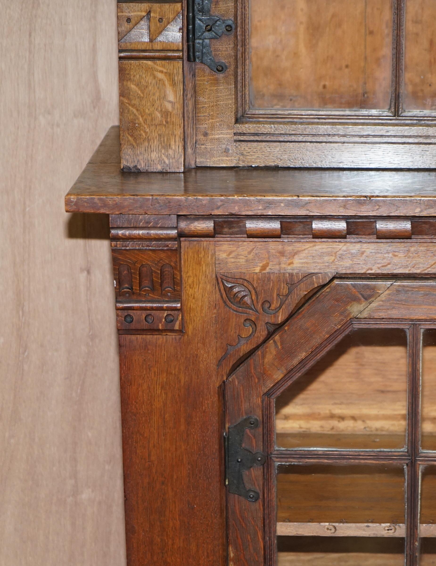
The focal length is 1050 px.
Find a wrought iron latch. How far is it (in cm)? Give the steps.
Pixel: (241, 458)
Edges: (241, 421), (241, 496)
Apparent size = 496 - 421 = 75 px
Actual size ≈ 8.7 cm
Depth = focal length × actual size / apparent size = 1050 × 8.7 / 75 = 121.8 cm
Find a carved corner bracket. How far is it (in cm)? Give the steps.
Pixel: (257, 309)
Edges: (217, 344), (333, 272)
Apparent size = √((333 - 217)² + (344 - 272)²) = 137 px
Actual size ≈ 15.2 cm
Depth = focal length × actual size / apparent size = 1050 × 15.2 / 137 = 116.5 cm
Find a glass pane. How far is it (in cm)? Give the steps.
Pixel: (350, 396)
Edges: (277, 446), (406, 354)
Apparent size = √((406 - 277)² + (446 - 354)²) = 158 px
Actual size ≈ 22.3 cm
Depth = focal length × actual size / apparent size = 1050 × 22.3 / 158 = 148.2 cm
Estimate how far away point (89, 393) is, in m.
1.56
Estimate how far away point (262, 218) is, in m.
1.13
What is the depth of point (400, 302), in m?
1.16
